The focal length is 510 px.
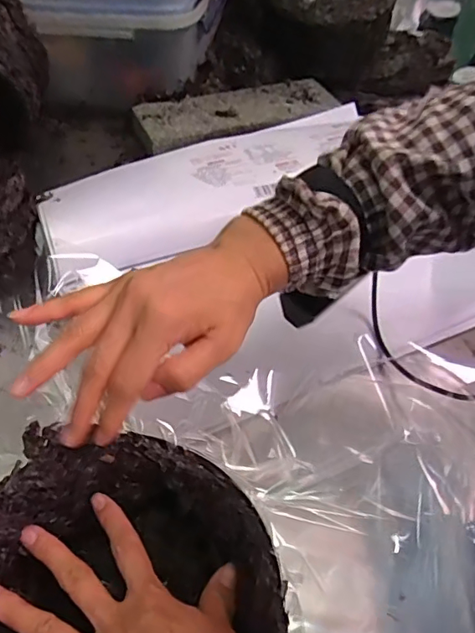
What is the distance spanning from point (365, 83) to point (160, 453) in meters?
0.815

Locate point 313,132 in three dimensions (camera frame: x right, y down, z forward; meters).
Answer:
(0.097, -0.244, 0.757)

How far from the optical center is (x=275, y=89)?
2.792 ft

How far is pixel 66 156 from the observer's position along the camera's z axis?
2.478ft

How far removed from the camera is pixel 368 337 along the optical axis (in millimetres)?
533

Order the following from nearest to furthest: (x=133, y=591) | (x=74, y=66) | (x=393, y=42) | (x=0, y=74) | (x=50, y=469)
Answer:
(x=133, y=591)
(x=50, y=469)
(x=0, y=74)
(x=74, y=66)
(x=393, y=42)

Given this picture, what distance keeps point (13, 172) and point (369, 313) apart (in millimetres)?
432

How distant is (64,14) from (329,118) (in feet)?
1.312

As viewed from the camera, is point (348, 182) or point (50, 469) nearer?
point (50, 469)

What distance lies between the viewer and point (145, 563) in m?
0.280

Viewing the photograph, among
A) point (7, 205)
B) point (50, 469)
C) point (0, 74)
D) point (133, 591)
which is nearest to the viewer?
point (133, 591)

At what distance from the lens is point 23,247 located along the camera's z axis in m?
0.565

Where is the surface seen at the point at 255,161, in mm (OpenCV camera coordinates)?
(16, -187, 676)

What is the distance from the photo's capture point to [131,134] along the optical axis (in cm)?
80.2

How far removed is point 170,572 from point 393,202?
0.918 feet

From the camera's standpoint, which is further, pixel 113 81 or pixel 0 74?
pixel 113 81

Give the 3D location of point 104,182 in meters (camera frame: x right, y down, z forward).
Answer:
(-0.169, -0.161, 0.643)

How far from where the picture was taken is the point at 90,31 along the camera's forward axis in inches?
29.28

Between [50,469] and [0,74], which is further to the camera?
[0,74]

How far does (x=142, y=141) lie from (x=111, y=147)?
2.73 inches

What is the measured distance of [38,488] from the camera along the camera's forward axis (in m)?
0.299

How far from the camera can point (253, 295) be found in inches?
12.69

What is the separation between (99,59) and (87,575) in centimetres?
76.5
